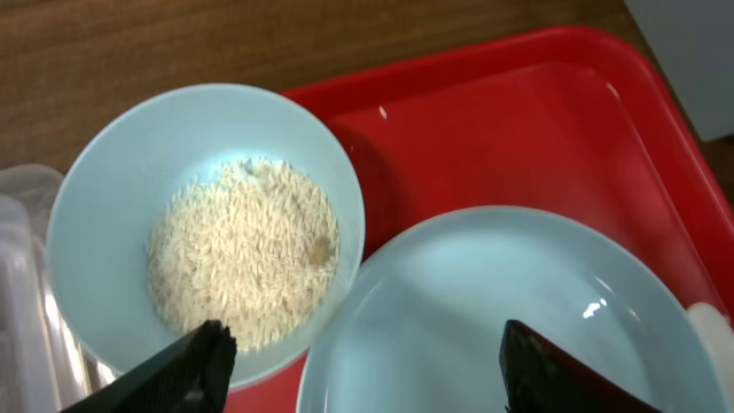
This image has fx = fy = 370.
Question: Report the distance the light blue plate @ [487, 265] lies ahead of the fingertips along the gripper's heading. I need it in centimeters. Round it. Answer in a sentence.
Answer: Along the gripper's pointing direction, the light blue plate @ [487, 265] lies ahead of the fingertips by 9 cm.

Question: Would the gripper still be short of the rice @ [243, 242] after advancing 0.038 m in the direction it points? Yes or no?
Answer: yes

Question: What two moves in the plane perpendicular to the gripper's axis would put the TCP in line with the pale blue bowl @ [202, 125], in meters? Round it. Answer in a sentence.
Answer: The sideways and vertical offset from the gripper's axis to the pale blue bowl @ [202, 125] is 0.07 m left and 0.03 m up.

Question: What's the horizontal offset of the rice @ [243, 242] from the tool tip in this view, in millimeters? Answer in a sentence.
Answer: The lateral shift required before the jaws line up with the rice @ [243, 242] is 57 mm left.

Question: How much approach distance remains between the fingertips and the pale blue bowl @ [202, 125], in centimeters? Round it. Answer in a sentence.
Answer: For the fingertips to be even with the pale blue bowl @ [202, 125], the arm must advance 10 cm.

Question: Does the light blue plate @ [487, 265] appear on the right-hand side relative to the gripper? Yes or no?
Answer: yes

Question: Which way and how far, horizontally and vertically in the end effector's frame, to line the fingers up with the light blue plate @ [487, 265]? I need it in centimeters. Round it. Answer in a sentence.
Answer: In the gripper frame, pointing the fingers straight at the light blue plate @ [487, 265] calls for a shift of 6 cm right and 4 cm down.

